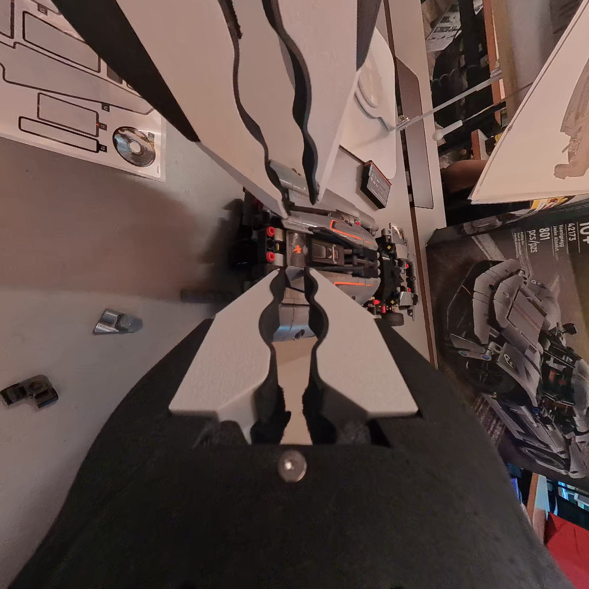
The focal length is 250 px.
Question: Assess if the small black card at column 376, row 185 is at a larger distance from the camera than the grey side panel at column 293, row 318. Answer in JSON.
Answer: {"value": true}

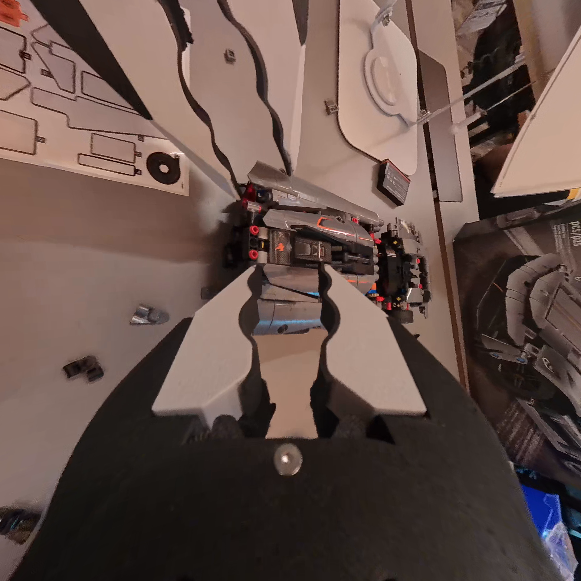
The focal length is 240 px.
Question: Assess if pixel column 513, row 188 is at a larger distance from the camera than pixel column 514, row 226. Answer in JSON.
Answer: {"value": false}

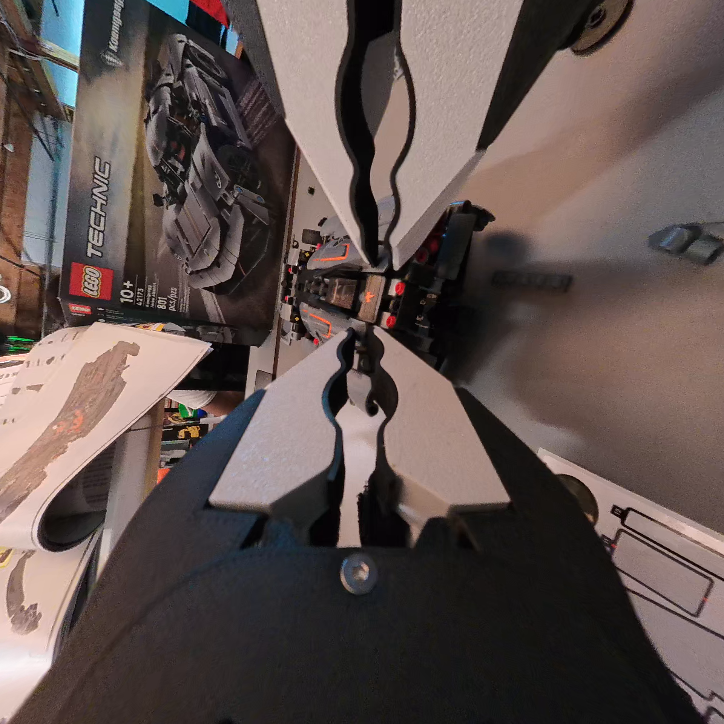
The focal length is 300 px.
Question: Assess if the grey-and-black lego car at column 344, row 292 is at a larger distance from the camera than the grey tabletop at column 587, row 372. Answer in JSON.
Answer: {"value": true}

